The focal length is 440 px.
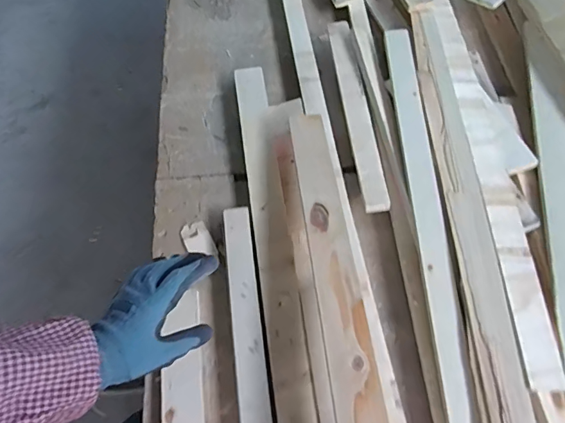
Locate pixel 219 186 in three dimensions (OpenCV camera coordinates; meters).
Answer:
(-0.100, -0.040, 0.694)

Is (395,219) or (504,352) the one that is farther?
(395,219)

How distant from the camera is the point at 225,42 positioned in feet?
2.762

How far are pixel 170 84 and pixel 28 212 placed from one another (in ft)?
2.720

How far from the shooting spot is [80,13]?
1745mm

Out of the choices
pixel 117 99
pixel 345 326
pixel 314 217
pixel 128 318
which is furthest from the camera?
pixel 117 99

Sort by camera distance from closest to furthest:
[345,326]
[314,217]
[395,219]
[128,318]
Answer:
[128,318] < [345,326] < [314,217] < [395,219]

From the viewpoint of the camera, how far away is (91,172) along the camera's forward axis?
1401 millimetres

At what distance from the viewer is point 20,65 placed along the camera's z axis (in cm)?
162.1

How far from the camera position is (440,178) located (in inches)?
24.74

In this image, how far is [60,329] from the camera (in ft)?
1.213

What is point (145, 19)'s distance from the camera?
68.01 inches

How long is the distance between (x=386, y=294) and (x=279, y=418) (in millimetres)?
218

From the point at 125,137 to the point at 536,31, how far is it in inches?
46.45

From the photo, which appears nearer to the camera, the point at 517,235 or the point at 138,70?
the point at 517,235

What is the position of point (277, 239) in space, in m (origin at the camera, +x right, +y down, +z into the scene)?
(-0.008, 0.039, 0.623)

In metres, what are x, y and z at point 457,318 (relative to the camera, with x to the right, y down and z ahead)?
(0.218, 0.133, 0.544)

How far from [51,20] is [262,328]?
1699 millimetres

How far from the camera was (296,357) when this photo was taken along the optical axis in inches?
21.52

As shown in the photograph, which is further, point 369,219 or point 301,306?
point 369,219

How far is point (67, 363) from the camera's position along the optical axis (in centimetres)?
34.9

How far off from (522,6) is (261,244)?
2.201 feet

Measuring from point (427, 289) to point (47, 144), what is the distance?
132.2cm
